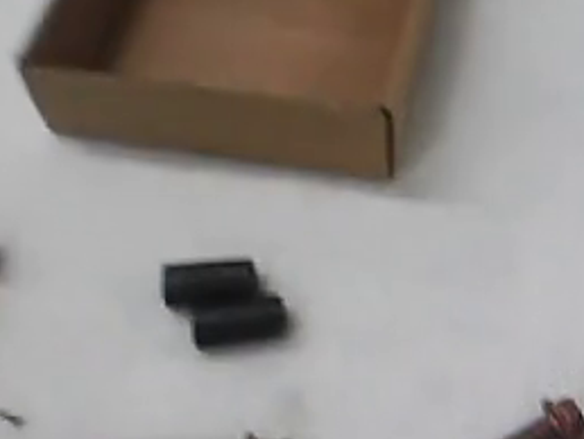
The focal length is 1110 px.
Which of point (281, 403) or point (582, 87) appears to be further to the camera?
point (582, 87)

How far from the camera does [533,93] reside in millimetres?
477

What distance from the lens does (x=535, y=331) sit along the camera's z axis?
16.63 inches

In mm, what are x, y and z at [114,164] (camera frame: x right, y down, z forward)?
(-71, -22, 473)

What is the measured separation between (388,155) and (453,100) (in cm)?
5.2

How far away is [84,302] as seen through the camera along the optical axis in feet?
1.452

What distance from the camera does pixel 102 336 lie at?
43.5 centimetres

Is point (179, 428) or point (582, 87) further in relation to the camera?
point (582, 87)

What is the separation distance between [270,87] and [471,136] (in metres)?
0.088

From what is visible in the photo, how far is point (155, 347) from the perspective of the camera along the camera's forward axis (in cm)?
43.1

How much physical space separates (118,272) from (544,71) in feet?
0.650

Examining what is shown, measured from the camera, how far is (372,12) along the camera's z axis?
50.3cm

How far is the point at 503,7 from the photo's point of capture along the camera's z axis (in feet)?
1.647

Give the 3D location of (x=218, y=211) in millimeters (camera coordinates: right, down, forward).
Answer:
(-29, -3, 459)

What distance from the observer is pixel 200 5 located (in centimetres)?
50.9

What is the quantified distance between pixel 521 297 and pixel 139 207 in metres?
0.156

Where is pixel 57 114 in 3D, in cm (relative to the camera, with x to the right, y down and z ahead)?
(-9.1, -4.2, 46.4)

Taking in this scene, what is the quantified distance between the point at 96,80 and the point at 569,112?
7.60 inches

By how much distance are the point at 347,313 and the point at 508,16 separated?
16.3cm

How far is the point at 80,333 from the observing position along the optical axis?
0.436 metres
